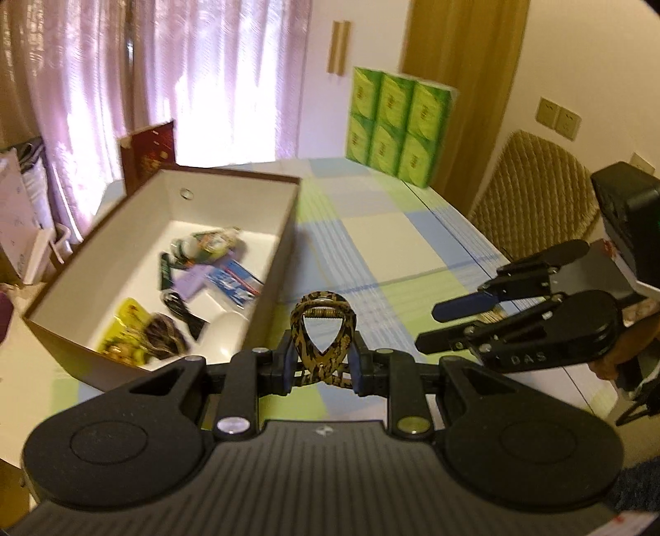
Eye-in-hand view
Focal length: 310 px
| range to the spot at column 358, row 271 (metres) | 0.49 |
| depth to the brown box near column 285, row 222 (metres) | 0.37 |
| point-to-point distance the spot at column 239, row 48–the spot at column 444, row 231 (metres) | 1.26 |
